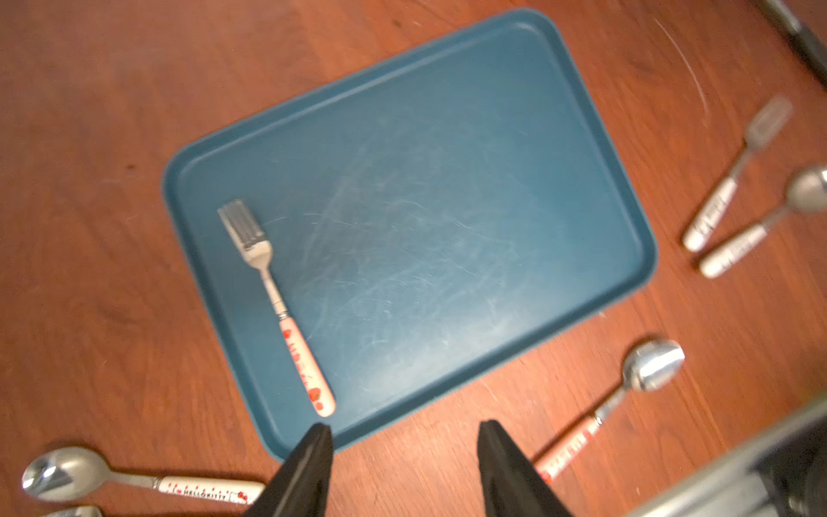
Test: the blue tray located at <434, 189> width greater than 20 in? no
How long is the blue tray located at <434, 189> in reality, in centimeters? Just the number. 39.1
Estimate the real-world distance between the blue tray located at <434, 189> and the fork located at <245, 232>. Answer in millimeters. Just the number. 167
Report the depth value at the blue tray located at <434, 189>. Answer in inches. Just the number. 10.4
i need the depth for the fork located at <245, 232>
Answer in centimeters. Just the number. 24.6
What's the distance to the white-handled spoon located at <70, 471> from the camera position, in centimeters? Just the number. 22.3
